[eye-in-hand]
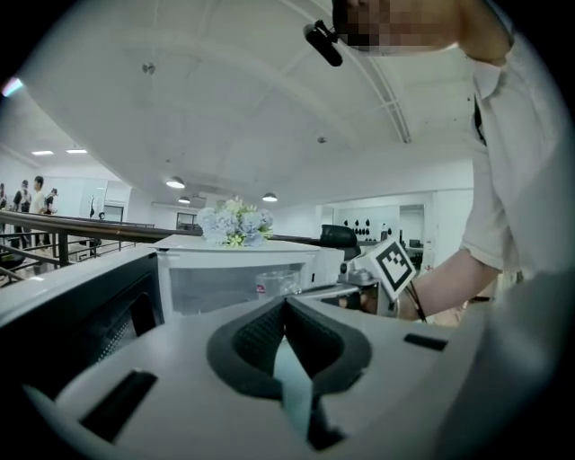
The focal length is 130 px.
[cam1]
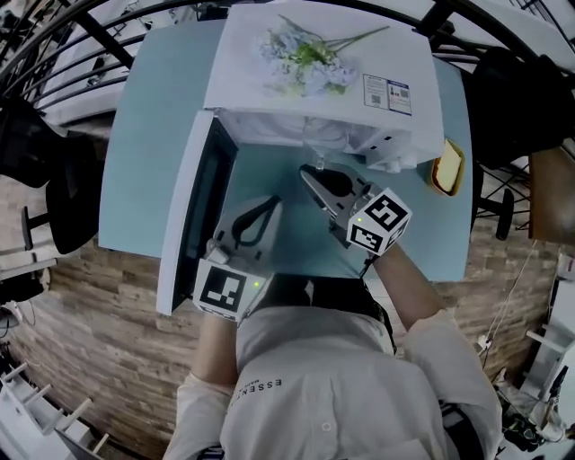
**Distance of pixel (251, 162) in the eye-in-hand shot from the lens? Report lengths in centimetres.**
412

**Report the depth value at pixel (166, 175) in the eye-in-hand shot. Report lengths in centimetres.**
356

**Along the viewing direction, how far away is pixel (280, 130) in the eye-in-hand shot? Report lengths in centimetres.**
284

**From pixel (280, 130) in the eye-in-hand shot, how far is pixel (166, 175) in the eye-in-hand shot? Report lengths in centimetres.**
408

